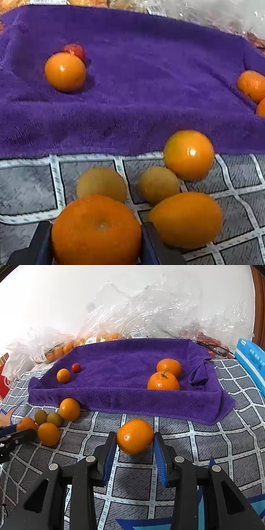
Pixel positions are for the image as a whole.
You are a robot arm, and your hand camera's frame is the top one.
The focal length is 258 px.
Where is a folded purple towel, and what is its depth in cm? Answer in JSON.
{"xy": [141, 89], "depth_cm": 22.5}
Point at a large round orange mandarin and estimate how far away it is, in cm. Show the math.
Position in the image: (97, 237)
Edge pixels: (51, 239), (141, 239)
Span in the image = 141 - 51 = 90 px
Actual span ~ 3.7 cm
Distance = focal length * actual span / span in the image = 258 * 3.7 / 90 = 10.6 cm
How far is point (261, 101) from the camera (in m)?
0.218
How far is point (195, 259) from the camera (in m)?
0.132
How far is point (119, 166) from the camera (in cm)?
16.9
